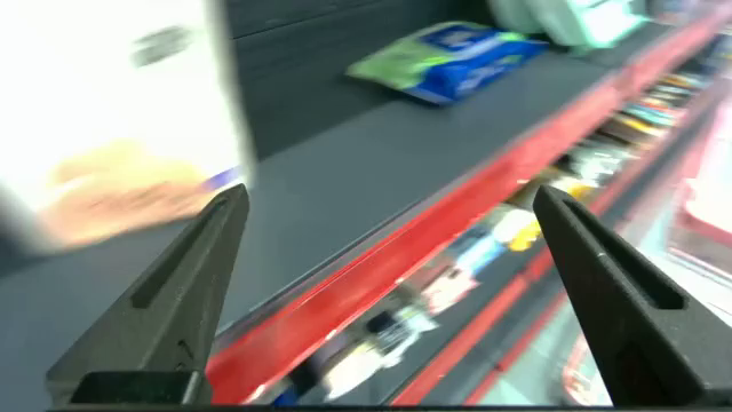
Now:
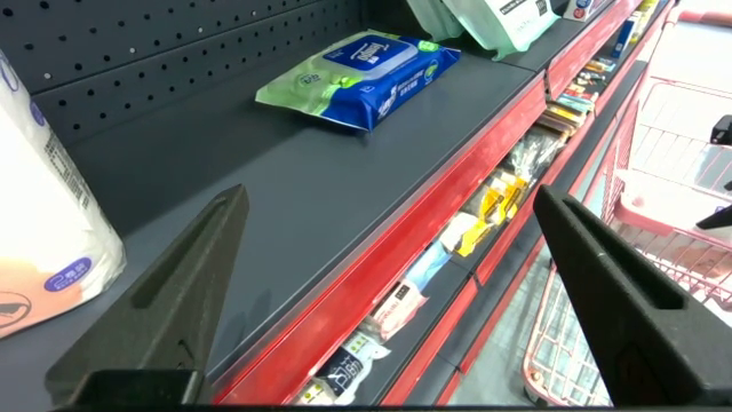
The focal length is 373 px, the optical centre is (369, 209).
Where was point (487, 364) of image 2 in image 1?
[526, 369]
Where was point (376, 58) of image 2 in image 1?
[463, 44]
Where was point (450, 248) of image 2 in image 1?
[502, 241]
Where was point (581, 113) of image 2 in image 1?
[658, 127]
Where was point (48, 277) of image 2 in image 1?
[205, 179]
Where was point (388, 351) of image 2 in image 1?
[436, 325]
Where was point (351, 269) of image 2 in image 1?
[430, 209]
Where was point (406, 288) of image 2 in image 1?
[458, 272]
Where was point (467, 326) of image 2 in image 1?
[509, 328]
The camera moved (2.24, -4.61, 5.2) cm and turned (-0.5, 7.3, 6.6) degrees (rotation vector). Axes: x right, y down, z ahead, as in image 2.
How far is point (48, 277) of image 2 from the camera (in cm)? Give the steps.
Same point in image 1: (205, 179)
Lens distortion: too large to triangulate
Estimated depth ≈ 20.4 cm
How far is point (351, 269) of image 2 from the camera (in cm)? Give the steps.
Same point in image 1: (430, 209)
Lens distortion: small
Corrected for the turn = (430, 209) rotated by (0.5, -7.3, -6.6) degrees = (381, 202)
Disparity in y = 202 − 269 = -67 px
Pixels from centre = 202 − 209 = -7 px
Depth = (focal length × move down − pixels from centre × move ahead) ÷ disparity = (373 × (-4.61) − (-7) × 5.2) ÷ (-67) = (-1719.53 − (-36.4)) ÷ (-67) = -1683.13 ÷ (-67) = 25.1 cm
